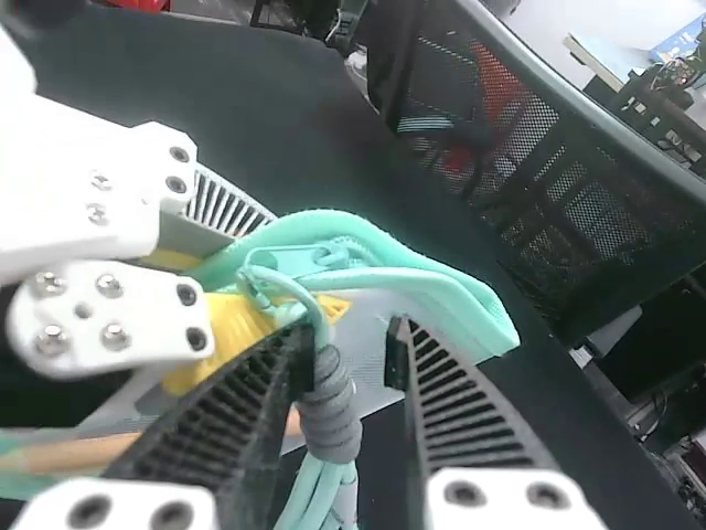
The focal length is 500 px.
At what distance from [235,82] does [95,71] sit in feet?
0.465

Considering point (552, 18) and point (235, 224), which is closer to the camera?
point (235, 224)

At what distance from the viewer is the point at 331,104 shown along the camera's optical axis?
609 mm

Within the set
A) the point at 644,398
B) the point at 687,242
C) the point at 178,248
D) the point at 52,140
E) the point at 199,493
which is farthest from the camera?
the point at 644,398

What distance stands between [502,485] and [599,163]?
23.20 inches

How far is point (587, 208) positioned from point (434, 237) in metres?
0.233

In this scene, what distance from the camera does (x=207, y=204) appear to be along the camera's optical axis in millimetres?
144

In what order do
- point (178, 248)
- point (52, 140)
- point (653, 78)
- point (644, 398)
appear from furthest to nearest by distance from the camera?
1. point (644, 398)
2. point (653, 78)
3. point (178, 248)
4. point (52, 140)

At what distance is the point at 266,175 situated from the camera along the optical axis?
0.485 meters

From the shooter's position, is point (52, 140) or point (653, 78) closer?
point (52, 140)

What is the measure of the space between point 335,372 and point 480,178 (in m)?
0.646

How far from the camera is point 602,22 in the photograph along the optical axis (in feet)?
6.224

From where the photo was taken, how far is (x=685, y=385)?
178.3 centimetres

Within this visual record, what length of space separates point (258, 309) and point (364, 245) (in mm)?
36

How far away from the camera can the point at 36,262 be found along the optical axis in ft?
0.284

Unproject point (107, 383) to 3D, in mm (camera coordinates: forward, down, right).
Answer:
(99, 25, -47)

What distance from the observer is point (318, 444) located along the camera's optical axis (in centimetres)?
13.9

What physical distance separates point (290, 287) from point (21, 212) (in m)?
0.065

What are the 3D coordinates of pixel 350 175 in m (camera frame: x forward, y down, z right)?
(0.538, -0.090, 0.004)

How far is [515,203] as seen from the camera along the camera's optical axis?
703mm

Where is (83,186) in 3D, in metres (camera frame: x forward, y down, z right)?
(0.098, -0.014, -0.051)

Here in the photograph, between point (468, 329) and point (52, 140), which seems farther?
point (468, 329)

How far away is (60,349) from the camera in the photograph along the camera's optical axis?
84 mm
